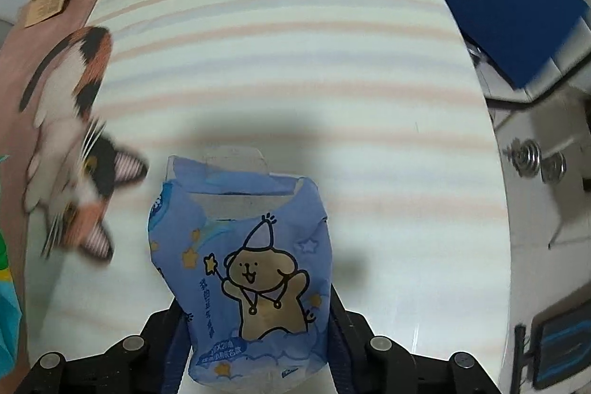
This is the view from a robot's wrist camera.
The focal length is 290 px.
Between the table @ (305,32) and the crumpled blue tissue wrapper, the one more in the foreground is the crumpled blue tissue wrapper.
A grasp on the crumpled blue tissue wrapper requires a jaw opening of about 54 millimetres.
